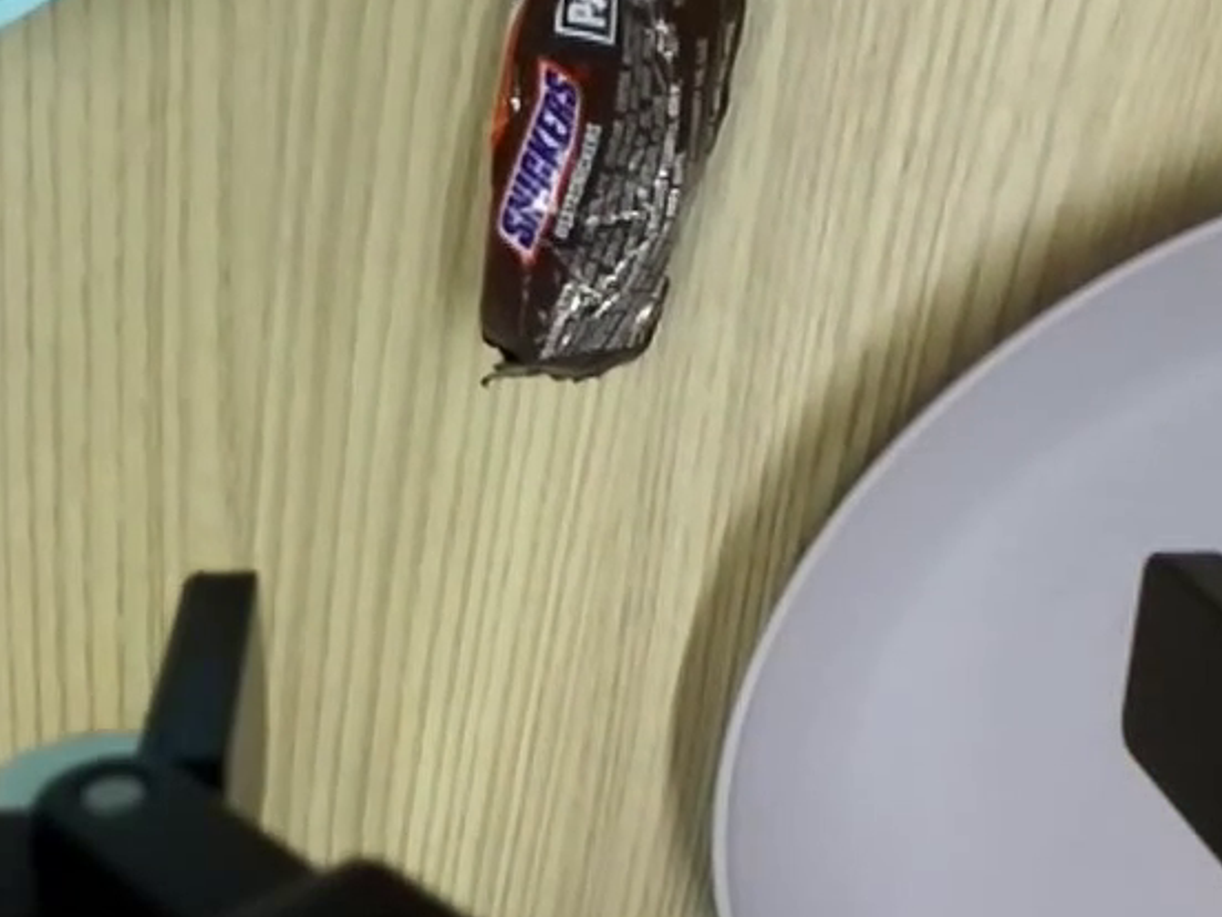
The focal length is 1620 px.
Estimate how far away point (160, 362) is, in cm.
30.0
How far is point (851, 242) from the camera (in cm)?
29.2
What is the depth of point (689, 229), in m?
0.291
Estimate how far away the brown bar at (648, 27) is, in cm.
26.1
